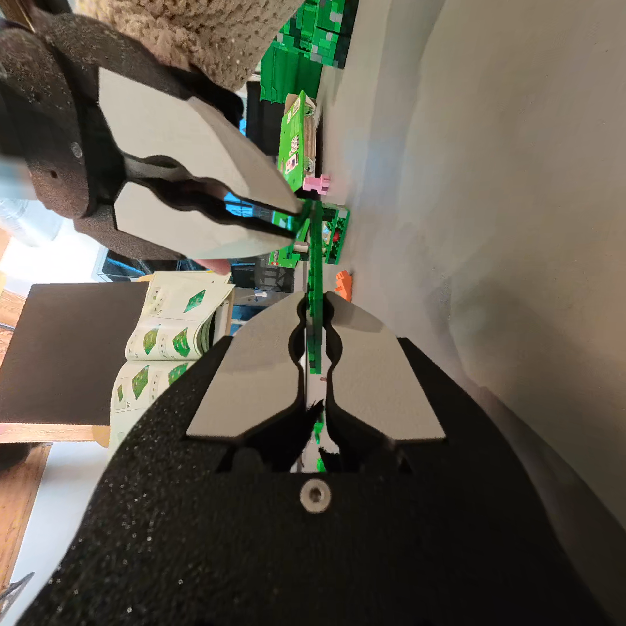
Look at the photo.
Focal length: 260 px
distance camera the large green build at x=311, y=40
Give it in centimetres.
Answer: 36.8 cm.
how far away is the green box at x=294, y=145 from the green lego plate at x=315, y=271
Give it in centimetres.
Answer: 48.1 cm.
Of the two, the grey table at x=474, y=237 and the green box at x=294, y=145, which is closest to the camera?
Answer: The grey table.
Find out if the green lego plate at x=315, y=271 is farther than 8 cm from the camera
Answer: Yes.
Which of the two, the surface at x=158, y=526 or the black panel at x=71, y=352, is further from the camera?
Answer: The black panel at x=71, y=352.
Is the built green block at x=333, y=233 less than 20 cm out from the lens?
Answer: No.
